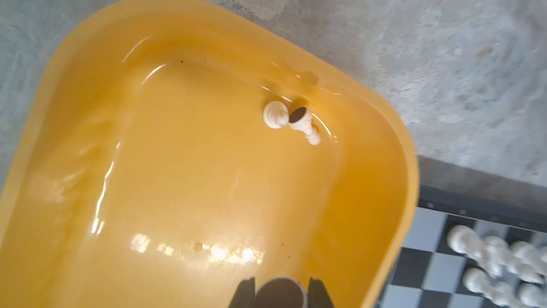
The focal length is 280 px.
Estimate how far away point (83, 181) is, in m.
0.158
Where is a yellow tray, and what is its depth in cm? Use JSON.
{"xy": [160, 199], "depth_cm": 17.7}
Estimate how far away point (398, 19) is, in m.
0.189
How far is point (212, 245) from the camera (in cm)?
19.0
